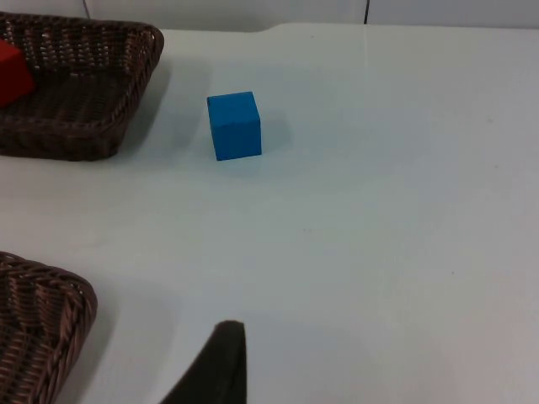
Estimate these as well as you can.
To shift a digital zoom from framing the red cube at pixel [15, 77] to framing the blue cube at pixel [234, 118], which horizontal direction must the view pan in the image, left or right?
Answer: right
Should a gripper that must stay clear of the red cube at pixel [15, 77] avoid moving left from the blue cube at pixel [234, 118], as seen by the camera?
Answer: yes
